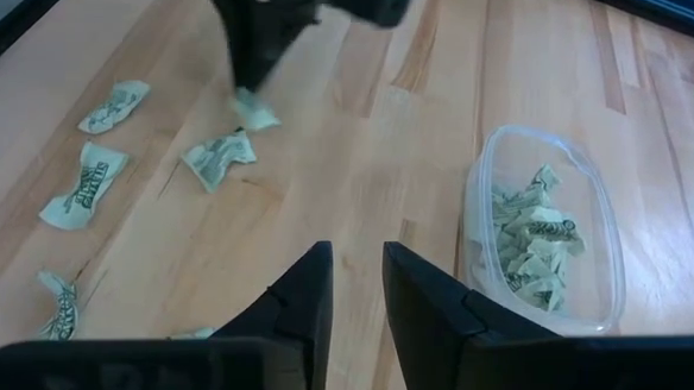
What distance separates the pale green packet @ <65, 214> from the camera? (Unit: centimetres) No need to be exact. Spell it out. twenty-three centimetres
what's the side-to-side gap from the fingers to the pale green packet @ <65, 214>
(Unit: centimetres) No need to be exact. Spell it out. seventeen centimetres to the left
